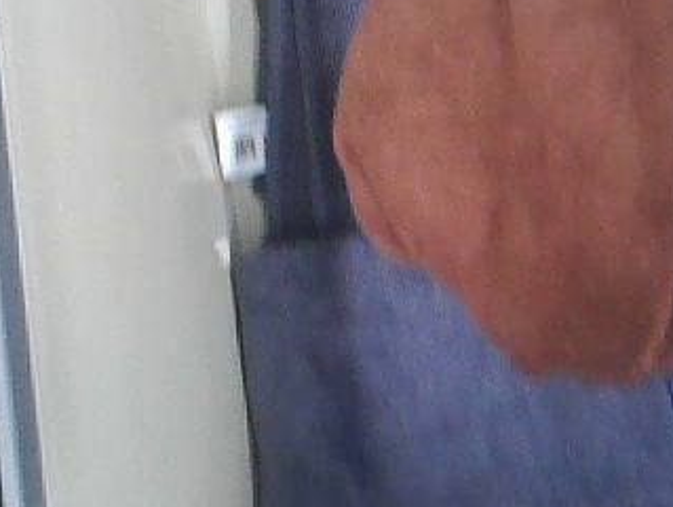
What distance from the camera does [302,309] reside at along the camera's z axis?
0.38 m

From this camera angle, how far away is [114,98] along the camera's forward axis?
0.35 meters

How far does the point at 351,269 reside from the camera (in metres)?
0.38

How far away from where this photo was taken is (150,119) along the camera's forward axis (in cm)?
37.2

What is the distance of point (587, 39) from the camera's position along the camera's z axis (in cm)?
31.3

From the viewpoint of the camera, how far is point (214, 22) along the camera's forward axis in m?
0.43

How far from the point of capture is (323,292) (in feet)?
1.25

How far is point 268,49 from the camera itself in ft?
1.37

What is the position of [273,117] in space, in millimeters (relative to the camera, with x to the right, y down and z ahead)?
(-25, -53, 411)

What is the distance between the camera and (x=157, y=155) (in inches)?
14.65
